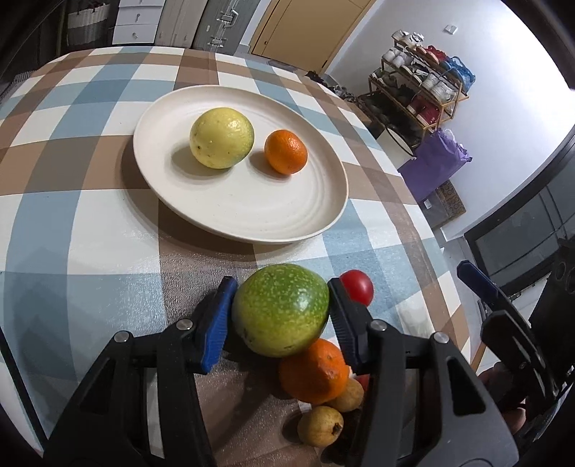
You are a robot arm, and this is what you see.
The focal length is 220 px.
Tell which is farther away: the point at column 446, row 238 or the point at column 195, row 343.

point at column 446, row 238

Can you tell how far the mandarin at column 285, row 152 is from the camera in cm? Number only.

22.5

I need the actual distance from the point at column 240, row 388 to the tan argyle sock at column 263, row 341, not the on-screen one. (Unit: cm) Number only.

no tan argyle sock visible

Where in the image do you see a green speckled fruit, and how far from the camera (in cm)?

column 280, row 309, 10.5 cm

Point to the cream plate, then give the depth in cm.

column 287, row 219, 22.0 cm

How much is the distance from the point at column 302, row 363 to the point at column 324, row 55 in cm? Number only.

353.0

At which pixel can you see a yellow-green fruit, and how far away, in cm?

column 221, row 137, 17.1 cm

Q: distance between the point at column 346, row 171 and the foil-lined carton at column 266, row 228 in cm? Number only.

no foil-lined carton visible

